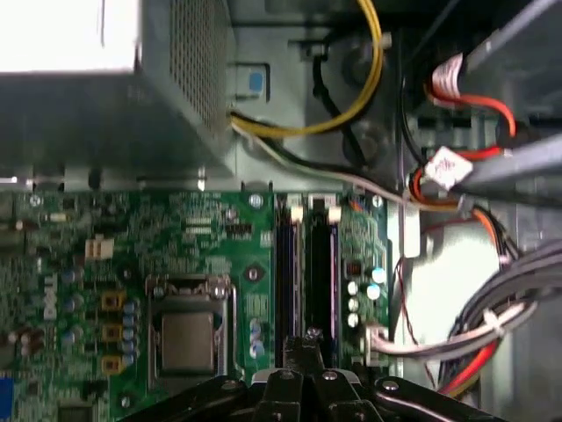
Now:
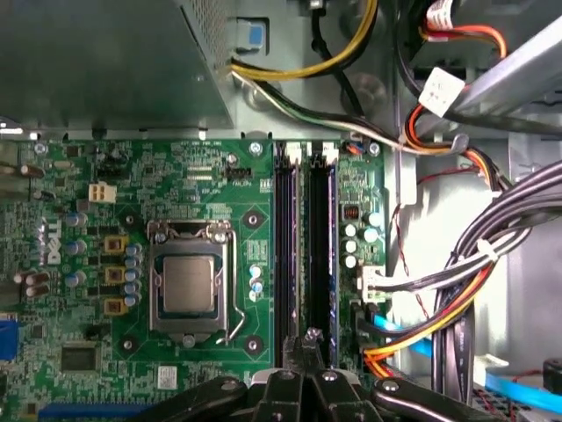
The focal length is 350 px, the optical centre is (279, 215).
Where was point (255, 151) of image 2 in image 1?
[256, 204]
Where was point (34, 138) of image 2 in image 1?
[30, 188]
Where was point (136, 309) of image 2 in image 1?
[134, 365]
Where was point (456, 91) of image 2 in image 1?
[463, 171]
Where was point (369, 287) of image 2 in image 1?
[372, 349]
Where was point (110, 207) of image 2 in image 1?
[107, 262]
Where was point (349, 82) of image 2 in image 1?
[351, 129]
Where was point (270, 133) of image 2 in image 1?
[270, 182]
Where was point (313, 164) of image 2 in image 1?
[315, 219]
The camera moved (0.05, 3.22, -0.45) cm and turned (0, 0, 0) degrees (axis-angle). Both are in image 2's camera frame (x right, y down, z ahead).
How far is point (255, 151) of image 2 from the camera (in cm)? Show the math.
Same point in image 1: (256, 204)
Lens distortion: small
With the camera's turn undone = (256, 204) rotated by (0, 0, 0) degrees = (256, 204)
Shift in y = 204 - 151 = 53 px
Pixels from centre = 204 - 215 = -11 px
Depth = (focal length × move down - pixels from centre × move ahead) / shift = (350 × 3.22 - (-11) × (-0.45)) / 53 = (1127 - 4.95) / 53 = 1122.05 / 53 = 21.2 cm
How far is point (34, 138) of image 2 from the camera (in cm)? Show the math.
Same point in image 1: (30, 188)
Lens distortion: small
With the camera's turn undone = (30, 188) rotated by (0, 0, 0) degrees = (30, 188)
Shift in y = 188 - 138 = 50 px
Pixels from centre = 188 - 215 = -27 px
Depth = (focal length × move down - pixels from centre × move ahead) / shift = (350 × 3.22 - (-27) × (-0.45)) / 50 = (1127 - 12.15) / 50 = 1114.85 / 50 = 22.3 cm
